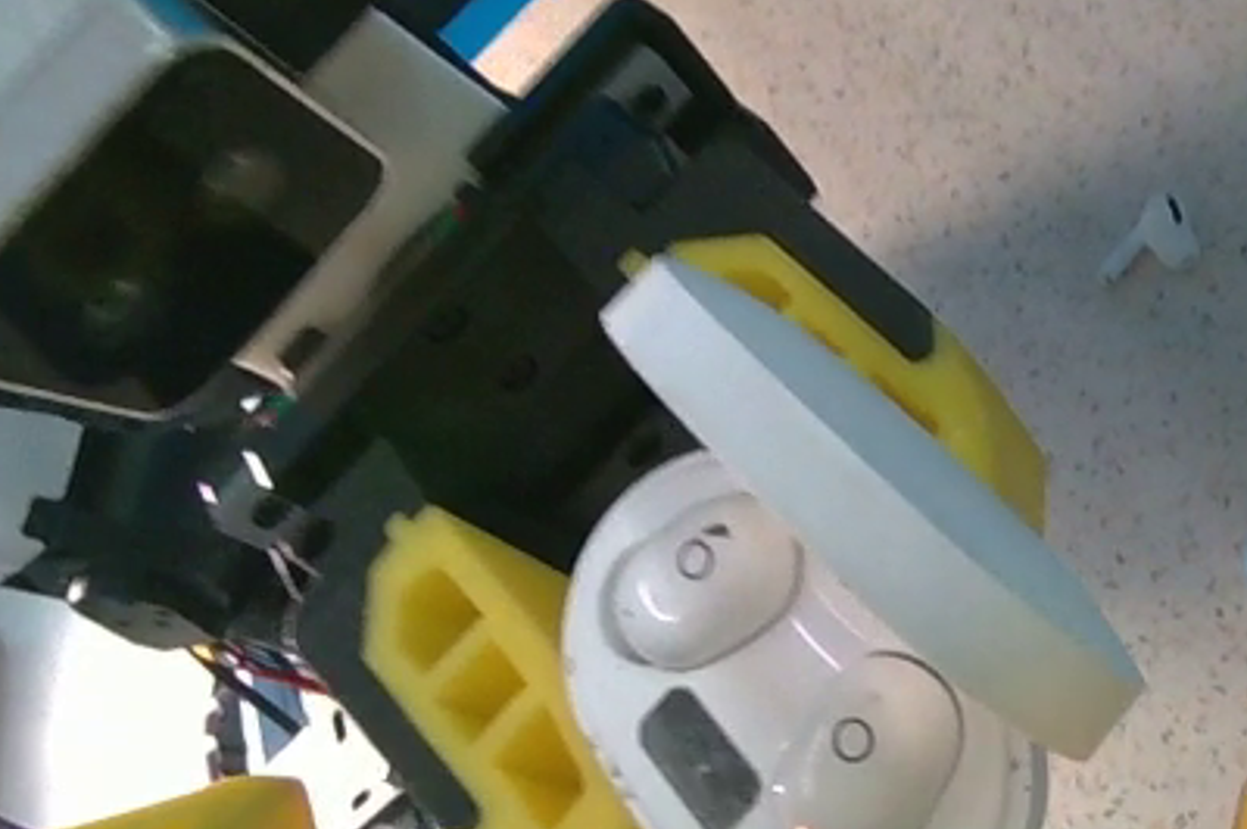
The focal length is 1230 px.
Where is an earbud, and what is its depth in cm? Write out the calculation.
Pixel: (712, 575)
Edge pixels: (664, 527), (743, 639)
Span in pixels = √((743 - 664)² + (639 - 527)²) = 137 px
True span ≈ 1.5 cm
Depth = focal length · true span / span in pixels = 1230 · 1.5 / 137 = 13.5 cm
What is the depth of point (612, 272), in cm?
15.2
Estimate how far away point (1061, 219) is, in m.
0.401
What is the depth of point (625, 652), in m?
0.134
